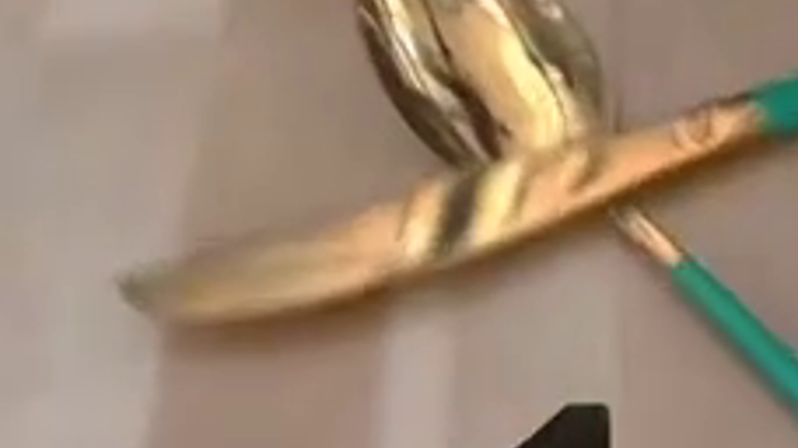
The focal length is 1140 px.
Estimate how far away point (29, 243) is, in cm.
24.8
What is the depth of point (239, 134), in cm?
25.2
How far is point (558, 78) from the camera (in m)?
0.227
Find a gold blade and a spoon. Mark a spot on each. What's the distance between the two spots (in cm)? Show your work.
Gold blade: at (495, 204), depth ≈ 22.6 cm
Spoon: at (484, 64), depth ≈ 22.5 cm
Offset in the image plane ≈ 2.8 cm
Depth offset = 22.6 − 22.5 = 0.1 cm
Distance = √(offset in the image plane² + depth offset²) = √(2.8² + 0.1²) = 2.8 cm
